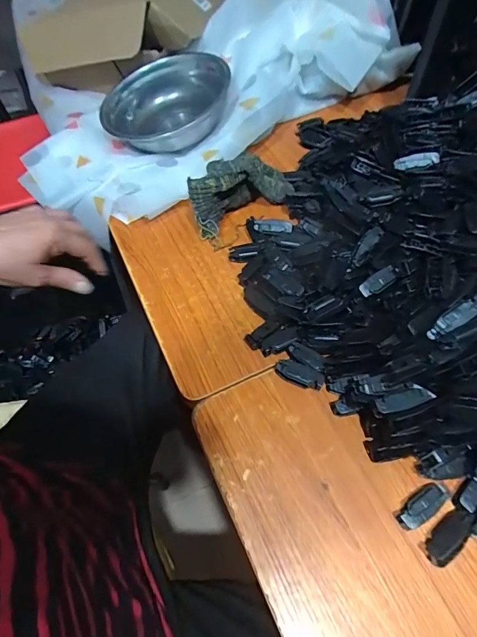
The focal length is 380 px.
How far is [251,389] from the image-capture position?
387mm

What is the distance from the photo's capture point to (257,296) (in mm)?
433

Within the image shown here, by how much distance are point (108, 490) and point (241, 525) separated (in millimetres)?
187

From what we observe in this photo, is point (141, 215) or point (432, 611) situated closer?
point (432, 611)

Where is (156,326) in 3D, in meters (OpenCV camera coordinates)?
(-0.094, 0.009, 0.434)

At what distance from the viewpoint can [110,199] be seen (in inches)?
19.93

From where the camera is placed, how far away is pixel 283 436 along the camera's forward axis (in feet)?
1.181

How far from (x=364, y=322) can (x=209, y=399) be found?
6.81 inches

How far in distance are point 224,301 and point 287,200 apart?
0.560ft

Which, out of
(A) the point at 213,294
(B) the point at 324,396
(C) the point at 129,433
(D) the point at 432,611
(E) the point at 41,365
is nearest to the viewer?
(D) the point at 432,611

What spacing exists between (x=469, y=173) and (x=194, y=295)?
1.126ft

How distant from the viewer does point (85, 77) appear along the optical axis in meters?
0.616

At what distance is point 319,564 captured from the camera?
30.8 centimetres

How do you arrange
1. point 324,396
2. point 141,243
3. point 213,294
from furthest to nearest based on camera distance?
1. point 141,243
2. point 213,294
3. point 324,396

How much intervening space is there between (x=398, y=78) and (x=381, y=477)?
2.145 feet

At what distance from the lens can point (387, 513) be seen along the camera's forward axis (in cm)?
32.7

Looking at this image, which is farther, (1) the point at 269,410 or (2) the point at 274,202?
(2) the point at 274,202

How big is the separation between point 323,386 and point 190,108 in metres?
0.502

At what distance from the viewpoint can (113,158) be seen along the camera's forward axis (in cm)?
54.7

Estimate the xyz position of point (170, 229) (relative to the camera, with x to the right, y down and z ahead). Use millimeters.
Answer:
(-91, -120, 509)

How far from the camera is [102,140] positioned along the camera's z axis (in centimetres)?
56.6

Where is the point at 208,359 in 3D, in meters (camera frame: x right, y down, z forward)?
(-0.032, 0.044, 0.407)

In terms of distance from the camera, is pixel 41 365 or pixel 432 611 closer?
pixel 432 611
